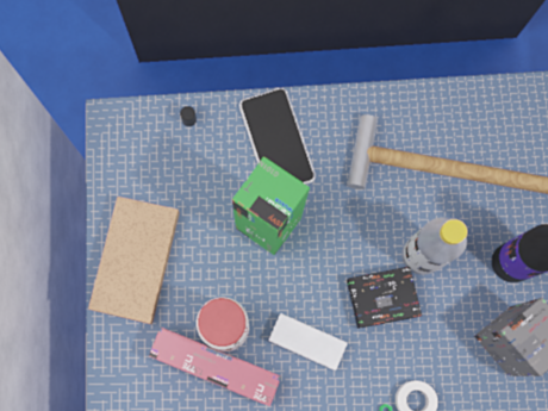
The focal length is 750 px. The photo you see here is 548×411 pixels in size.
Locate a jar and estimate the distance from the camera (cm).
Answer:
(223, 324), 99.8 cm

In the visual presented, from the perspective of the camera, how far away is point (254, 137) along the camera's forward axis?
117.3 cm

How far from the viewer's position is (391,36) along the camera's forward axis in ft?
6.195

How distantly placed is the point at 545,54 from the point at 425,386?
45.45 inches

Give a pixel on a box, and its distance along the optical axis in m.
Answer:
[528, 338], 1.000 m

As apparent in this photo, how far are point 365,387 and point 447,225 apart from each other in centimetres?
28.5

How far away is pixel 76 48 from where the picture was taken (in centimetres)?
192.9

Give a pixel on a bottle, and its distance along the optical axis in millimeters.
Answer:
[539,250], 988 millimeters

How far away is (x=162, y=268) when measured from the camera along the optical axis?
110.6 cm

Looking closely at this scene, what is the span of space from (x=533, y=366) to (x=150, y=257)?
53.9 centimetres

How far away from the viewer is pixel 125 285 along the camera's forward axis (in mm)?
1099

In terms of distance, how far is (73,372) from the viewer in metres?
1.344

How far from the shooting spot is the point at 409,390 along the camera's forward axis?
1082 mm

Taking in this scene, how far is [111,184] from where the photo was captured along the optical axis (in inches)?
45.64

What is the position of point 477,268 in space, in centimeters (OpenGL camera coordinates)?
(29.5, -9.4, -114.4)

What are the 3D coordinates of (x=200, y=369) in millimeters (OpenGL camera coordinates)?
(-105, -235, -1057)
